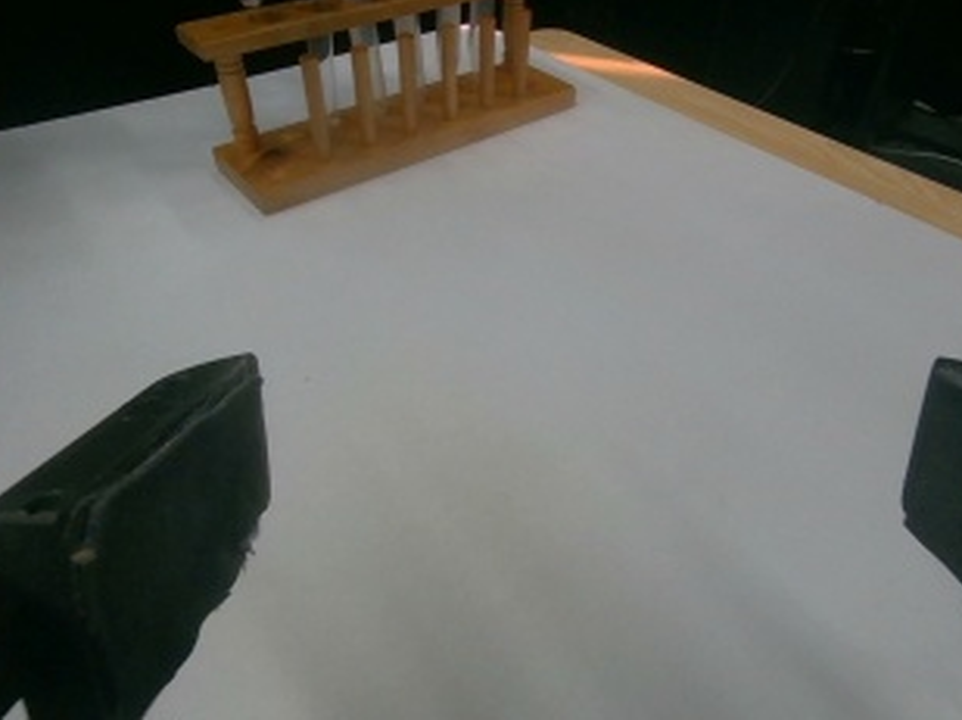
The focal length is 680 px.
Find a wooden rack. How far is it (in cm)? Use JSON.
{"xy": [294, 163], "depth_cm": 39.2}
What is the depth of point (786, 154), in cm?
48.8
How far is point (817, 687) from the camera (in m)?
0.20
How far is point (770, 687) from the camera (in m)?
0.20
